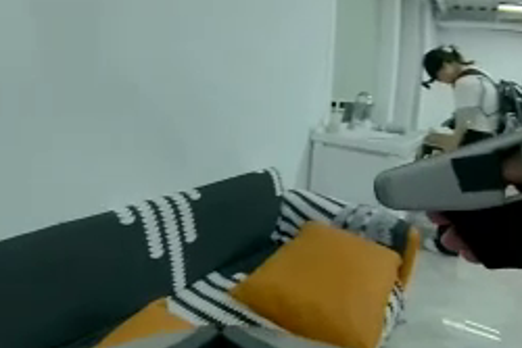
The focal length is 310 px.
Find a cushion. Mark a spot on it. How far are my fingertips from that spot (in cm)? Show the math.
Where the fingertips would meet: at (253, 326), depth ≈ 11.0 cm
Cushion: at (326, 288), depth ≈ 78.3 cm
Ahead = object depth − fingertip depth = 78.3 − 11.0 = 67.3 cm
Right of the fingertips ≈ 24.2 cm
Down from the fingertips ≈ 22.7 cm
Total distance = √(ahead² + right² + down²) = √(67.3² + 24.2² + 22.7²) = 75.0 cm
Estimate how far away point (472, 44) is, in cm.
351.3
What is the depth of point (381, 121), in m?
2.998
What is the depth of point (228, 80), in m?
1.114
